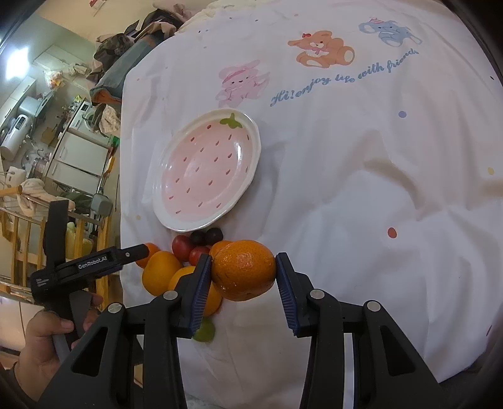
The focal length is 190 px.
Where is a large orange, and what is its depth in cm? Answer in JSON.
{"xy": [243, 269], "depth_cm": 10.1}
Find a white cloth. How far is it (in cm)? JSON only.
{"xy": [346, 170], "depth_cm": 17.3}
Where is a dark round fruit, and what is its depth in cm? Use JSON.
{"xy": [213, 235], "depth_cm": 23.1}
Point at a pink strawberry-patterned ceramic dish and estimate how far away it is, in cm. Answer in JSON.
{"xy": [208, 162], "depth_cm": 28.9}
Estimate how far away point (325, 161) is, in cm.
18.6
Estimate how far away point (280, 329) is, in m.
0.148
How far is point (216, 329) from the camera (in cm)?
18.6
